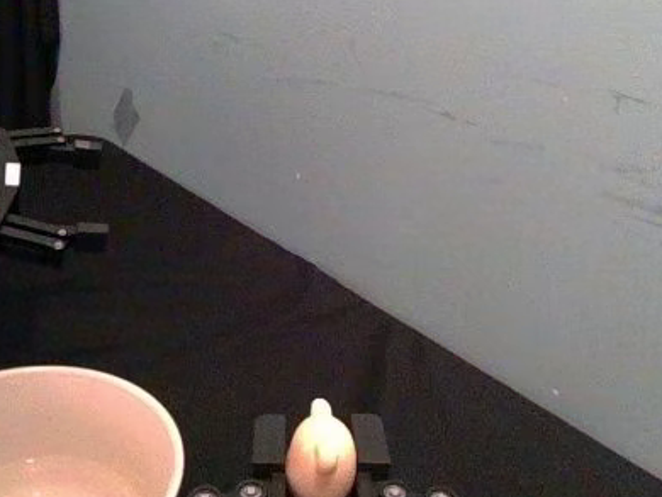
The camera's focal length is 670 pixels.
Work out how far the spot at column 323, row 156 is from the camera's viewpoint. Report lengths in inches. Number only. 23.7
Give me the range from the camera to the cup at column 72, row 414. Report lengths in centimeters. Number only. 33.0
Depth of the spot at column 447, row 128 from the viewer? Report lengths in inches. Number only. 19.7
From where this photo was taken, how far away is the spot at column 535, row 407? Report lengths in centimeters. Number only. 47.2
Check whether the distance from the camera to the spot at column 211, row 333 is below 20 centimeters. no
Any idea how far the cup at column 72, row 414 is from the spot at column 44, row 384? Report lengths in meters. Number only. 0.021
